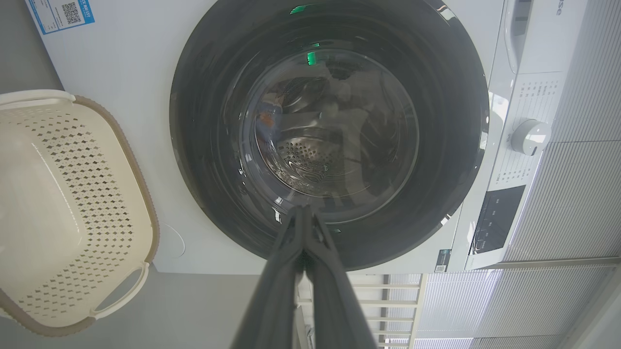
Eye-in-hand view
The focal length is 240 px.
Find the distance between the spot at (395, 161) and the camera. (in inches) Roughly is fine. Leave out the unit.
15
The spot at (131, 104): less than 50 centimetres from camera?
Yep
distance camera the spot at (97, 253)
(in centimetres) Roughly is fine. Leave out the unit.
38
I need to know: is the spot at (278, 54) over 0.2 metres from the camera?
Yep
